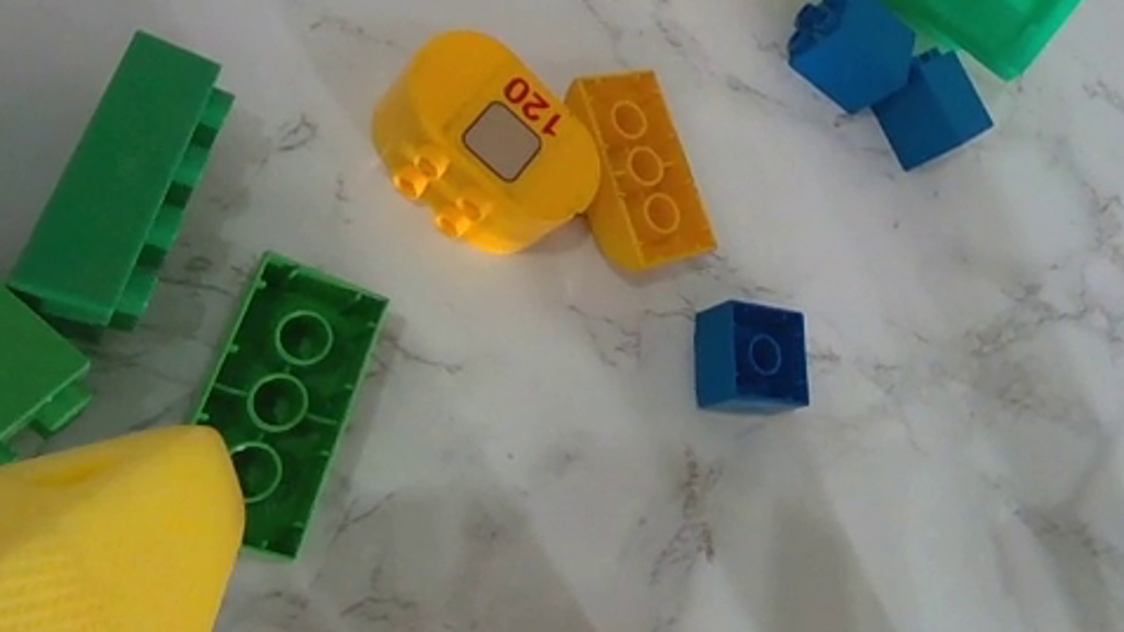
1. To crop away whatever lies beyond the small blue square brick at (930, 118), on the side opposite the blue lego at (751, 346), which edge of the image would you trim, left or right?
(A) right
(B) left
A
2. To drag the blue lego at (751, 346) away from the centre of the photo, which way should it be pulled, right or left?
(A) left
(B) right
B
